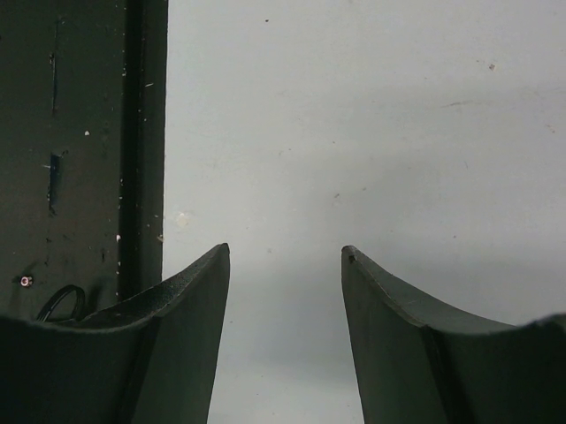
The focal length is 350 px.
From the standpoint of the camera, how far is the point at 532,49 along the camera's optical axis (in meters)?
0.244

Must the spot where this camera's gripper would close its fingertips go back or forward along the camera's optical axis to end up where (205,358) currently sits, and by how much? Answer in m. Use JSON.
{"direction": "back", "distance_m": 0.046}

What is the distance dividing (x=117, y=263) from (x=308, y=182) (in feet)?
0.534

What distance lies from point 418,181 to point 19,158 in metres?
0.319

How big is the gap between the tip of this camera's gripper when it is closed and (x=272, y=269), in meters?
0.112

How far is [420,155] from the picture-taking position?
250 millimetres

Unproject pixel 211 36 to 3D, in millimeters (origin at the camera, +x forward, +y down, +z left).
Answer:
(276, -143, 60)

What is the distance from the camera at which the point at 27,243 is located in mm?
277

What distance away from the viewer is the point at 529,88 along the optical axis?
24.3 cm

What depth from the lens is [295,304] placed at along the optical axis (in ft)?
0.834

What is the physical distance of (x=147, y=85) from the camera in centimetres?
29.0

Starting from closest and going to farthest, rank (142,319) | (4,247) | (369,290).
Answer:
(142,319)
(369,290)
(4,247)

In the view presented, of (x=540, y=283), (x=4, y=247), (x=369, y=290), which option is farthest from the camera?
(x=4, y=247)

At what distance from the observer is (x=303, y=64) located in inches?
10.43

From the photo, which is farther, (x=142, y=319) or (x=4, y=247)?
(x=4, y=247)

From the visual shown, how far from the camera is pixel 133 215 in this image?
0.284 meters

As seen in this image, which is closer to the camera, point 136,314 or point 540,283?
point 136,314

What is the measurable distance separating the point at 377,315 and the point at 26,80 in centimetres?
34.2

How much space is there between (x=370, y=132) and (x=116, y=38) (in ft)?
0.727

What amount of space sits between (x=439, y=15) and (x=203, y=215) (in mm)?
231

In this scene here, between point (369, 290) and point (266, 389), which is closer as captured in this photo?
point (369, 290)

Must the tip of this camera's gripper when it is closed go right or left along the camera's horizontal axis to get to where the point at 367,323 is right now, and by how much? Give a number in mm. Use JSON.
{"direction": "right", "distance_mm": 24}

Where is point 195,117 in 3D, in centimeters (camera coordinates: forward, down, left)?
(27.3, -7.6, 7.2)

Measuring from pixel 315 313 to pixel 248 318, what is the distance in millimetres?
50

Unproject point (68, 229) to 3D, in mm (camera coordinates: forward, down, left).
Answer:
(275, 12, 176)

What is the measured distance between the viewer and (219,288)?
126 mm

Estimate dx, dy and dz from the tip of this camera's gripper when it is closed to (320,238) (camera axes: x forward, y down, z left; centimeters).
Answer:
(10.6, 0.1, -2.6)
